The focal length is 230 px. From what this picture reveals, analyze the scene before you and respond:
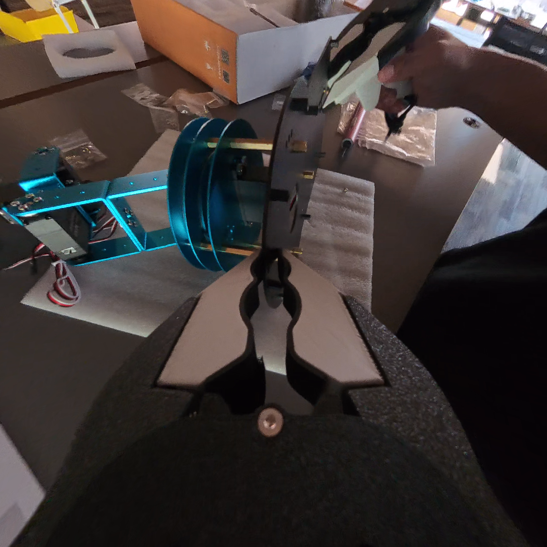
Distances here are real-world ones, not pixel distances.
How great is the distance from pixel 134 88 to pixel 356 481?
536 millimetres

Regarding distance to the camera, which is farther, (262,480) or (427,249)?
(427,249)

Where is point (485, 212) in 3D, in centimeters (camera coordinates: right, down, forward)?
(184.9, -53.7, 200.6)

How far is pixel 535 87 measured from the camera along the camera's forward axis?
26.3cm

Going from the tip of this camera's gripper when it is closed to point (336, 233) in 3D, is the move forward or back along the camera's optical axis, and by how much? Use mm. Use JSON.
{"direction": "forward", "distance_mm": 126}

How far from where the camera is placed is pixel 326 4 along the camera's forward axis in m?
0.450

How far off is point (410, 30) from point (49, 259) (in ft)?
1.361

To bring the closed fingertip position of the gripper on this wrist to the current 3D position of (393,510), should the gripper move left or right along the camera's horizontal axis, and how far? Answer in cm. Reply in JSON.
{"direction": "right", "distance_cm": 2.1}

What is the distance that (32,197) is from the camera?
0.164 metres

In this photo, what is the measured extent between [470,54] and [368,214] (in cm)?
20.0

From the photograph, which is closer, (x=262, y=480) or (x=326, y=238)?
(x=262, y=480)

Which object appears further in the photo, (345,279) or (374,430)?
(345,279)

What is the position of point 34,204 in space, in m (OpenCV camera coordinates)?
(-0.167, -0.048, 0.160)

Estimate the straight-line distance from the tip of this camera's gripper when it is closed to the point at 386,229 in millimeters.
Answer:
210

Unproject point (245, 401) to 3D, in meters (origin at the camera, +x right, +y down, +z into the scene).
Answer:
(-0.023, 0.104, 0.186)

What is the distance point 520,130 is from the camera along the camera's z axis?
0.290 meters

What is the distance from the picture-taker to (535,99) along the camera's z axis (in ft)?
0.875

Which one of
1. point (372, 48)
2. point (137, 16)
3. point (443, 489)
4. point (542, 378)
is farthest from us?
point (137, 16)

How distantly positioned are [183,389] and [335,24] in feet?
2.018

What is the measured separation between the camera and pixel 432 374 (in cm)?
20.2

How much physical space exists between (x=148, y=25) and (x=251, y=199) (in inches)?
20.55

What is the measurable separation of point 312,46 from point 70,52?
43.2 centimetres

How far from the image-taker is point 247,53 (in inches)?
13.39

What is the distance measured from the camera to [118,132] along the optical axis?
32.2cm

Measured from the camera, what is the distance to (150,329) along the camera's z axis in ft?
0.660

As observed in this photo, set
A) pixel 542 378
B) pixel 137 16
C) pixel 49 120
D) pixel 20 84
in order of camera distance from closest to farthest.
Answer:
pixel 542 378 → pixel 49 120 → pixel 20 84 → pixel 137 16

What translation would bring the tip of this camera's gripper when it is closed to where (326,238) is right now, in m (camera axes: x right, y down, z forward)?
(0.063, -0.027, 0.120)
